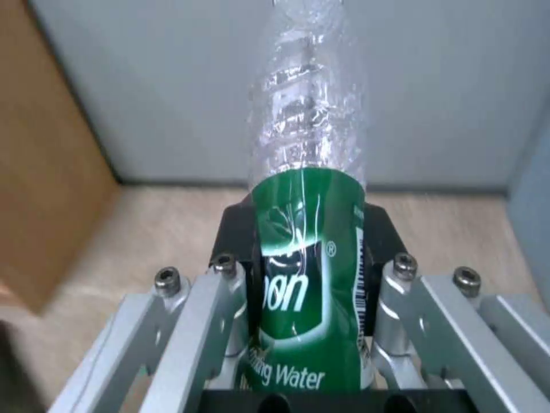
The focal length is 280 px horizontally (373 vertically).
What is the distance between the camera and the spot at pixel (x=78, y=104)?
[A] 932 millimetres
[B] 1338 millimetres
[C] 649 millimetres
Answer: C
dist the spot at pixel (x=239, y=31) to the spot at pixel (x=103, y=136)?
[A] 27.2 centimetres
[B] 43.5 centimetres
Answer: B
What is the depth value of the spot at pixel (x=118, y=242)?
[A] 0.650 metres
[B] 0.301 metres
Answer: A
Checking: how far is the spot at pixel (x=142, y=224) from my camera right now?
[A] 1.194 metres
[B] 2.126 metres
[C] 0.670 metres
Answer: C
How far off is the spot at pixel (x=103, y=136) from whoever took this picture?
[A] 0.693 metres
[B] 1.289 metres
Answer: A
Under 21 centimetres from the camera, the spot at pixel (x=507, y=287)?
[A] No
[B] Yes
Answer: A
